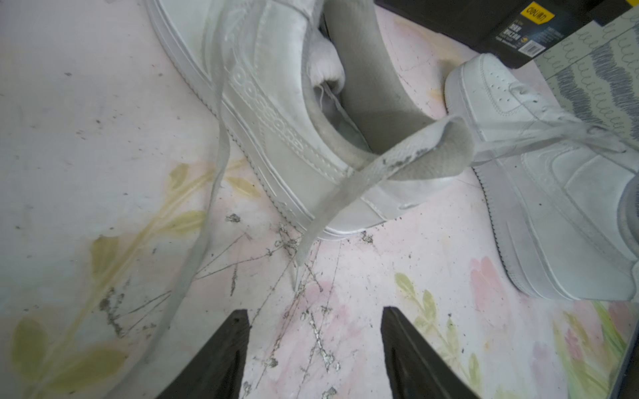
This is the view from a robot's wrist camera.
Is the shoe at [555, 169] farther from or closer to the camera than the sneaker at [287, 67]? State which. farther
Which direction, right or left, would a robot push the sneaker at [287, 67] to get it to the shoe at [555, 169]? right
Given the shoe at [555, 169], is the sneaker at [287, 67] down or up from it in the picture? up
